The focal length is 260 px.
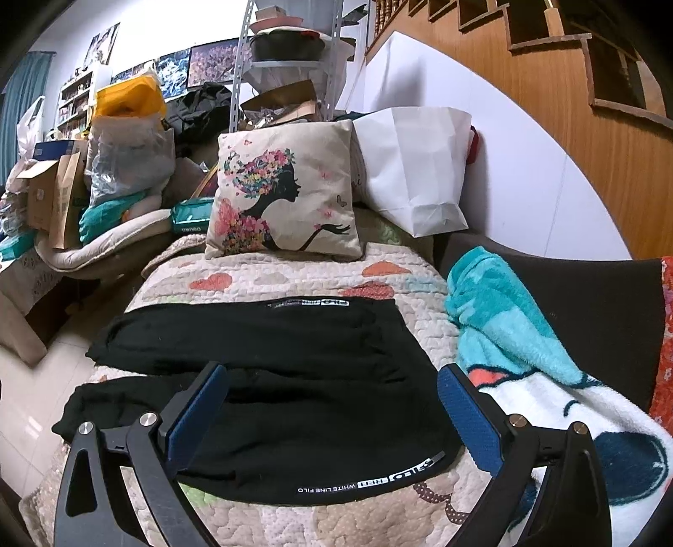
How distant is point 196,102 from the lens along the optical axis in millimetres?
935

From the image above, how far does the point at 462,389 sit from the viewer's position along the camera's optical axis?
84 mm

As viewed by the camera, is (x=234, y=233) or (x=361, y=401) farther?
(x=234, y=233)

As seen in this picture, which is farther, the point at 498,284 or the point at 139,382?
the point at 498,284

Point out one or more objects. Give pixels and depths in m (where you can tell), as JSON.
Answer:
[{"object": "heart-patterned quilt", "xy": [336, 521]}, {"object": "turquoise blanket", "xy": [505, 319], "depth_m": 0.266}, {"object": "printed cushion", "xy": [286, 198], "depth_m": 0.545}, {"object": "black pants", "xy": [268, 378], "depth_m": 0.285}, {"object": "white paper bag", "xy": [420, 172], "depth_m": 0.536}]

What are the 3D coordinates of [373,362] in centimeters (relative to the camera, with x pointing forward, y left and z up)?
(32.6, -5.4, -9.5)

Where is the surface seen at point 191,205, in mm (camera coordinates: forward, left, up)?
(663, 422, 253)

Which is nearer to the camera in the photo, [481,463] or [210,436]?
[481,463]

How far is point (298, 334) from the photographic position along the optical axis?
36.9 cm

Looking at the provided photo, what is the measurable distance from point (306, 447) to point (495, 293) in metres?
0.313

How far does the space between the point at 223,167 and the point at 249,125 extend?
1.608 ft

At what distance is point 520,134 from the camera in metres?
0.407

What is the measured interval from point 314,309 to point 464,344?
239 millimetres

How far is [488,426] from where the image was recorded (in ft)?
0.206

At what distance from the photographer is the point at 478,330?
31.8 centimetres

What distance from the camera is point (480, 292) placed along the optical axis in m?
0.344

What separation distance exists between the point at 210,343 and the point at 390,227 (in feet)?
1.755

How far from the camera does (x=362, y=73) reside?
1642 mm
